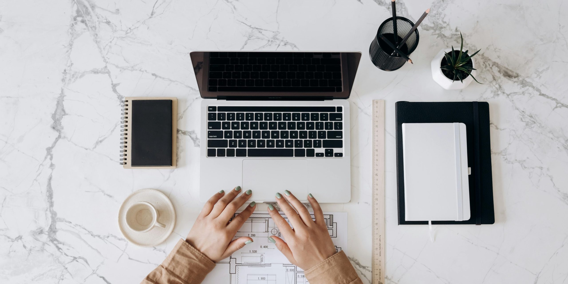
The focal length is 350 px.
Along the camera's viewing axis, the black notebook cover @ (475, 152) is 72.8 cm out.
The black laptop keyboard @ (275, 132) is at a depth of 72.5 cm.
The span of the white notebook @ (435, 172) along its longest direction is 19.4 cm.
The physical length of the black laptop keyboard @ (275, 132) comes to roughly 27.7 cm.
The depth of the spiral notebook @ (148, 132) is 72.4 cm.
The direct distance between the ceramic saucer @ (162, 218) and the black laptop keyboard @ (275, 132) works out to 29.0 cm.
